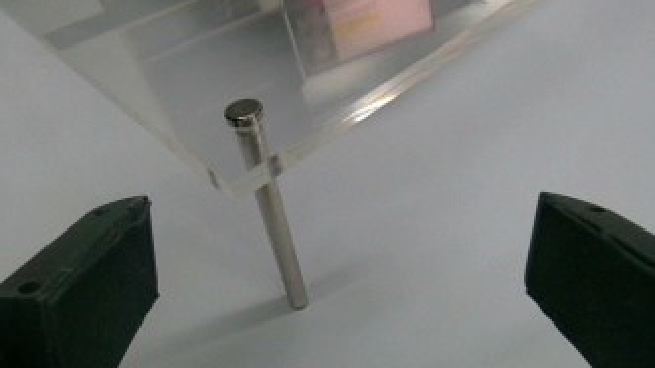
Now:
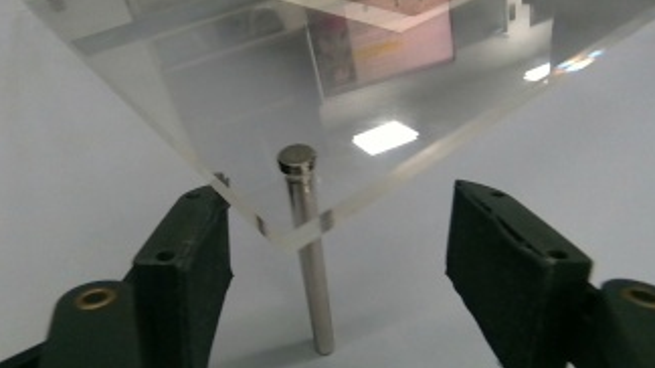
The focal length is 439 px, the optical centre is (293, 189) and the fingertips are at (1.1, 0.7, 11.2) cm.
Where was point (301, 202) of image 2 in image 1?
[253, 152]
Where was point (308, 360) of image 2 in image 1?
[281, 316]
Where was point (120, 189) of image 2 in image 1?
[94, 170]
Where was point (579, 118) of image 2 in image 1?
[542, 65]
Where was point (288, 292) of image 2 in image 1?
[258, 252]
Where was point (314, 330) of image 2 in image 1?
[286, 285]
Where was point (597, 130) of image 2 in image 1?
[560, 76]
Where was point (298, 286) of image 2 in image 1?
[265, 241]
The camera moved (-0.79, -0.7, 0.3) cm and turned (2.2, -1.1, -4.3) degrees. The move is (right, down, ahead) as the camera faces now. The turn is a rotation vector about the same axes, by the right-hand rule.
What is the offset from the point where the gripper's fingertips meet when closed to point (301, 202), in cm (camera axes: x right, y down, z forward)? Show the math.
Same point in image 1: (253, 152)
Lens distortion: small
Corrected for the turn = (253, 152) rotated by (-2.2, 1.1, 4.3) degrees = (264, 166)
Disparity in x = 264 - 301 = -37 px
Pixels from centre = 264 - 293 = -29 px
Depth = (focal length · move right - pixels from centre · move ahead) / disparity = (439 · (-0.79) - (-29) · 0.3) / (-37) = (-346.81 - (-8.7)) / (-37) = -338.11 / (-37) = 9.1 cm
Right of the camera = (x - centre x) · depth / focal length = (301 - 293) · 9.1 / 439 = 0.2 cm
Down from the camera = (y - centre y) · depth / focal length = (202 - 189) · 9.1 / 439 = 0.3 cm
Offset = (right, down, depth) - fingertips = (0.2, 0.3, 9.1) - (1.1, 0.7, 11.2) = (-0.9, -0.4, -2.1) cm
Between the fingers? maybe
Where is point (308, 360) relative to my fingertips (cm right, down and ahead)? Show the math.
Same point in image 1: (281, 316)
Lens distortion: small
Corrected for the turn = (281, 316) rotated by (-2.2, 1.1, 4.3) degrees = (279, 333)
Disparity in x = 279 - 308 = -29 px
Pixels from centre = 279 - 293 = -14 px
Depth = (focal length · move right - pixels from centre · move ahead) / disparity = (439 · (-0.79) - (-14) · 0.3) / (-29) = (-346.81 - (-4.2)) / (-29) = -342.61 / (-29) = 11.8 cm
Right of the camera = (x - centre x) · depth / focal length = (308 - 293) · 11.8 / 439 = 0.4 cm
Down from the camera = (y - centre y) · depth / focal length = (360 - 189) · 11.8 / 439 = 4.6 cm
Offset = (right, down, depth) - fingertips = (0.4, 4.6, 11.8) - (1.1, 0.7, 11.2) = (-0.7, 3.9, 0.6) cm
Between the fingers? no
